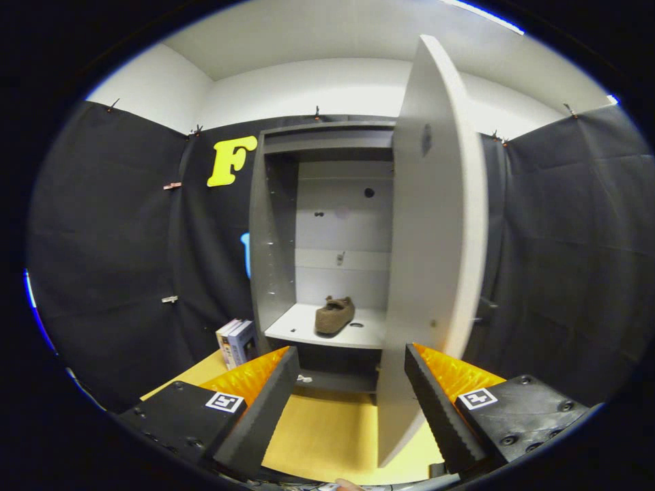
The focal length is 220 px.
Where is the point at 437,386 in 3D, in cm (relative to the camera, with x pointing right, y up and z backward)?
(5.1, -7.8, -7.7)

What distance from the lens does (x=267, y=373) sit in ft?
0.340

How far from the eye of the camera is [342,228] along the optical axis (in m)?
0.778

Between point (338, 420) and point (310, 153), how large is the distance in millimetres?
914

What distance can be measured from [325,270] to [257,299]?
311 mm

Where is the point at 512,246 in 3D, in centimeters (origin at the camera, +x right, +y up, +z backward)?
(90.9, 0.6, -83.5)

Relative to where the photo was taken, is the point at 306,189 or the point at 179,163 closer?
the point at 306,189

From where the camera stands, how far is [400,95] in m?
0.894

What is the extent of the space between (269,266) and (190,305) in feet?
2.674

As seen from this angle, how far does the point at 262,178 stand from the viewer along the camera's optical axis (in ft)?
1.812

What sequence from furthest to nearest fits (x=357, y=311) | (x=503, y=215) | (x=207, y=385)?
(x=503, y=215) → (x=357, y=311) → (x=207, y=385)

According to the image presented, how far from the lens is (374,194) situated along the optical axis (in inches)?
29.39

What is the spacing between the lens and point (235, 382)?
8.8 centimetres

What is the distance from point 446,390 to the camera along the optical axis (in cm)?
7.2

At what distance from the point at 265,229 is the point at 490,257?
1.048 m

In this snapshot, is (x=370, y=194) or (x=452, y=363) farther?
(x=370, y=194)

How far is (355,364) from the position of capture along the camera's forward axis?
0.643m

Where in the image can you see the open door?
(433, 273)
